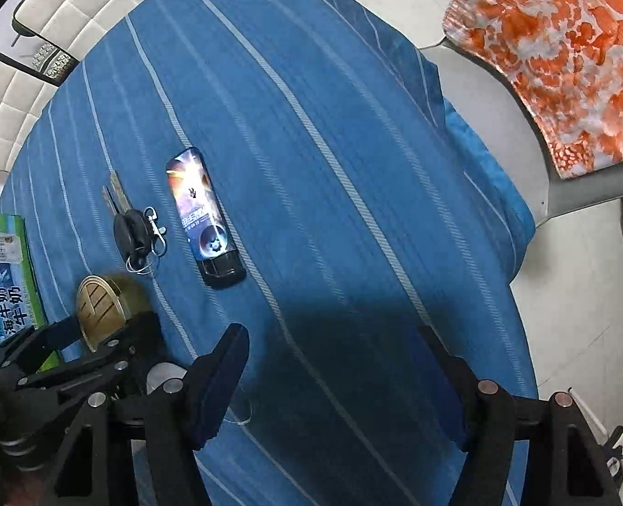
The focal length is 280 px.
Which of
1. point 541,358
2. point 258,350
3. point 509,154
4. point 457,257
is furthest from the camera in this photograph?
point 541,358

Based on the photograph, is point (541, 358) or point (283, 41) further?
point (541, 358)

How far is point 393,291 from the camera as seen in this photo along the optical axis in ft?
0.463

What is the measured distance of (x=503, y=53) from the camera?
31.0cm

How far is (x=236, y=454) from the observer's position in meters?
0.164

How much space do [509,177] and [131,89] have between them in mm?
534

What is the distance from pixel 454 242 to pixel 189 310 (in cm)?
15.8

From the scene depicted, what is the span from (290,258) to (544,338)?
103.5 centimetres

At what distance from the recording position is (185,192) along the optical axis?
0.505 ft

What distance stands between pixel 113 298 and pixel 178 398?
0.393 ft

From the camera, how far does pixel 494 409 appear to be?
2.16 inches

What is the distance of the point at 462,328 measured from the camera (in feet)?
0.443

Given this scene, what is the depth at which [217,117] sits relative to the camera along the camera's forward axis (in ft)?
0.504

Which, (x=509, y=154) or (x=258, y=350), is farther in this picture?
(x=509, y=154)

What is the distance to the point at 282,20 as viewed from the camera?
14.3 centimetres

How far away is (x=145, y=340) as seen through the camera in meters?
0.136

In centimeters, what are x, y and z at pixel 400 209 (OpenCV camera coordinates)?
(4.5, -2.2, 13.9)

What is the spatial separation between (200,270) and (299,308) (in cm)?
6.2

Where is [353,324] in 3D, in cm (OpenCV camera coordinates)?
(2.2, 3.8, 14.5)

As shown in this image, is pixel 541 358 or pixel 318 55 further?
pixel 541 358

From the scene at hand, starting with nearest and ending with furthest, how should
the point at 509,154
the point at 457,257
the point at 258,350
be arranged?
1. the point at 457,257
2. the point at 258,350
3. the point at 509,154

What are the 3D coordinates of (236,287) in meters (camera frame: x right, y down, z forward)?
(-0.042, 0.020, 0.156)

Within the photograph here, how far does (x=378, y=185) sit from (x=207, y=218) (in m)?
0.095
